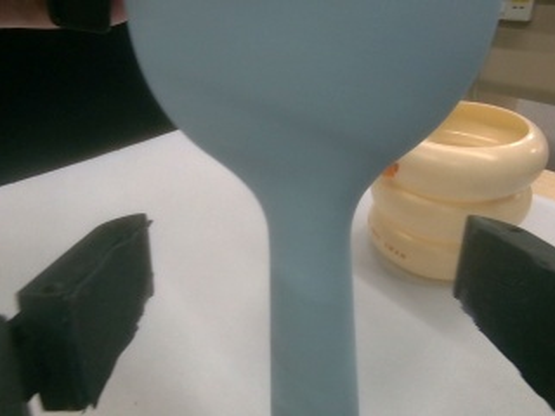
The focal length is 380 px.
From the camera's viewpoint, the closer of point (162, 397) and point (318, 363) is point (318, 363).
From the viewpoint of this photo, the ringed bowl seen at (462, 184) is 22 cm away.
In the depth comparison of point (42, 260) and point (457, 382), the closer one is point (457, 382).
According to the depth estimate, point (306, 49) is 8 cm from the camera.
